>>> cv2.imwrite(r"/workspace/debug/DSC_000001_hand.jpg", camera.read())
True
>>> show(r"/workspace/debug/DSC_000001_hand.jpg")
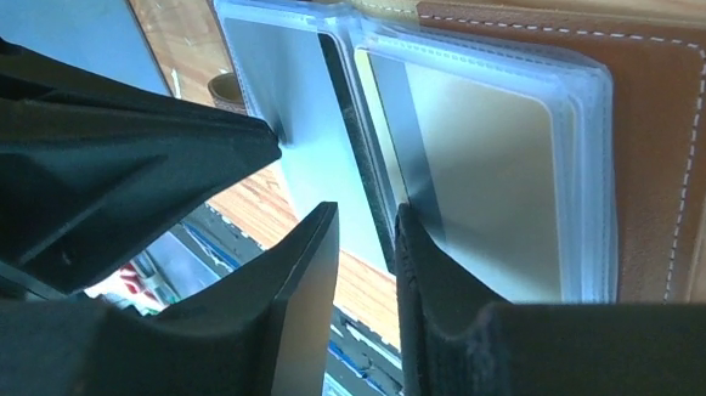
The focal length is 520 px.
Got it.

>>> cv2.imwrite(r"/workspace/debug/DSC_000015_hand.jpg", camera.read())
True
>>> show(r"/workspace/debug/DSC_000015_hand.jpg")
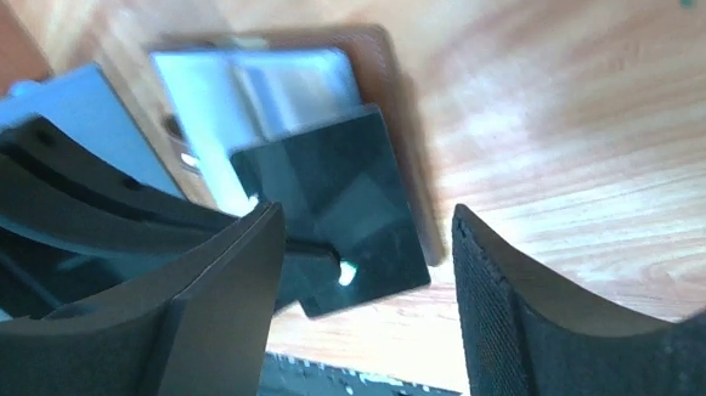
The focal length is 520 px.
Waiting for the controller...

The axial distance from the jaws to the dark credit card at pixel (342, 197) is 2.8cm.
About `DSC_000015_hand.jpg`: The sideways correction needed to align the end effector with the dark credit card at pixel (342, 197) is 1.0cm to the left.
